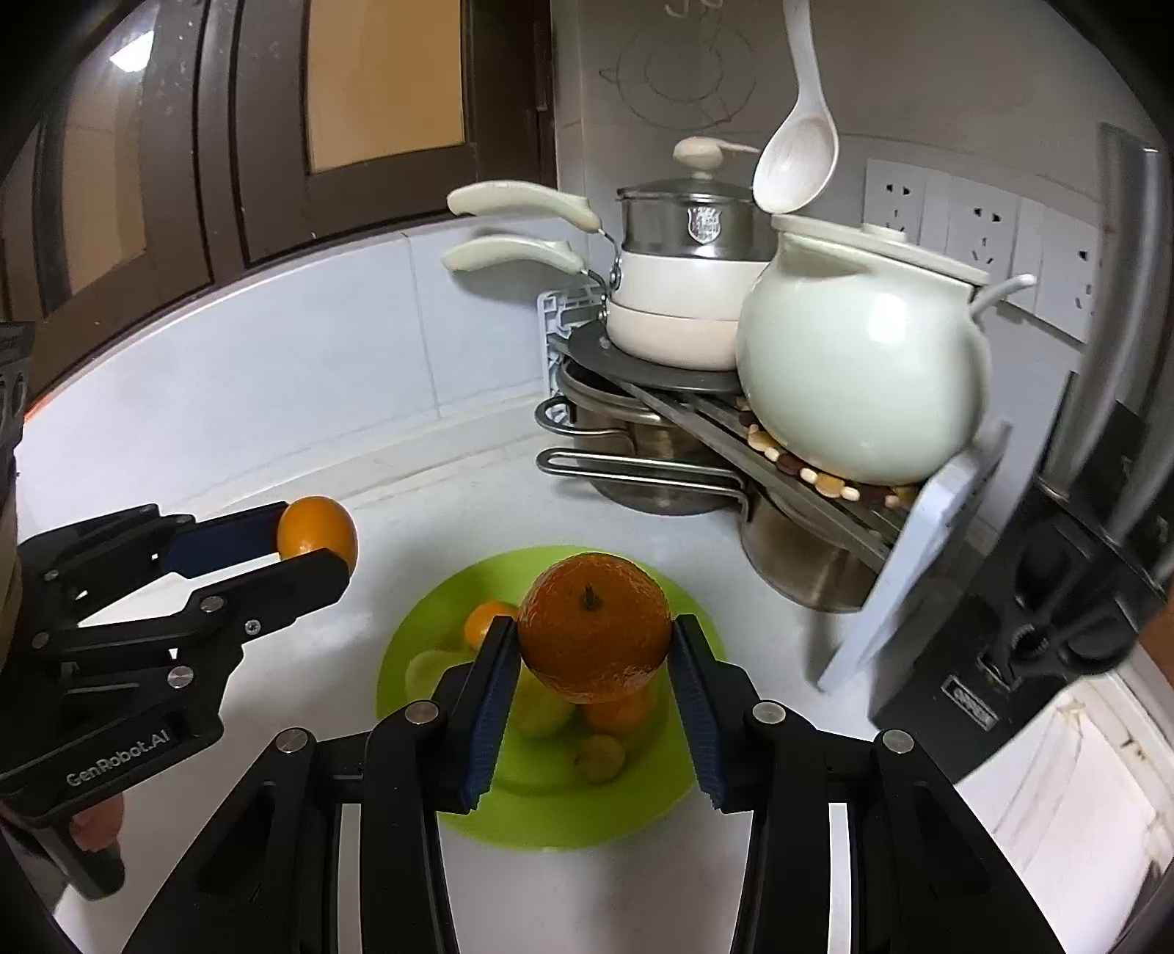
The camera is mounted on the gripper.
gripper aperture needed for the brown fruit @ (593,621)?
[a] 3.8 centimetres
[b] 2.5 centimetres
a
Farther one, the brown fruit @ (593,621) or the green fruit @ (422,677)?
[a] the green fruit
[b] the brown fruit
a
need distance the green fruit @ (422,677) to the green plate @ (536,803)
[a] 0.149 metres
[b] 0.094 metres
b
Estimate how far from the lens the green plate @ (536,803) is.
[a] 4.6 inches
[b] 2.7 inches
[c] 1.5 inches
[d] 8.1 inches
d
